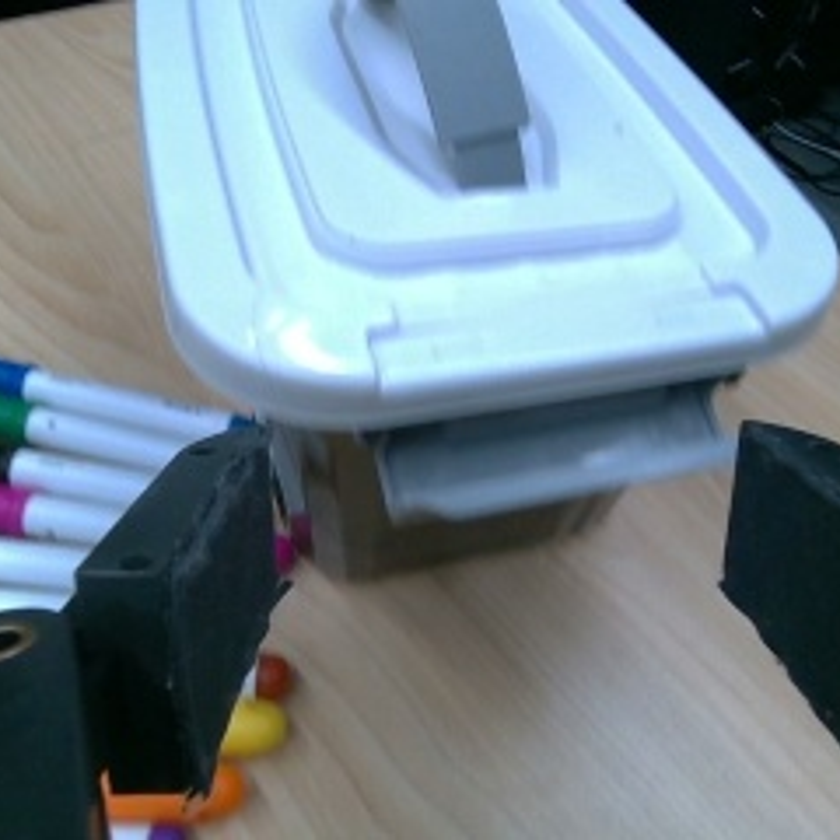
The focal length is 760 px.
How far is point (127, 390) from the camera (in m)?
0.308
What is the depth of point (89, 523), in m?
0.256
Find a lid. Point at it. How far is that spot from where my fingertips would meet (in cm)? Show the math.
Where the fingertips would meet: at (496, 464), depth ~ 11.2 cm
Lid: at (481, 225), depth ~ 17.9 cm
Forward = object depth - fingertip depth = 17.9 - 11.2 = 6.7 cm
Right of the fingertips ~ 0.2 cm
Down from the fingertips ~ -5.2 cm
Straight-line distance = sqrt(forward**2 + right**2 + down**2) = sqrt(6.7**2 + 0.2**2 + (-5.2)**2) = 8.5 cm
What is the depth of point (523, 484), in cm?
17.6
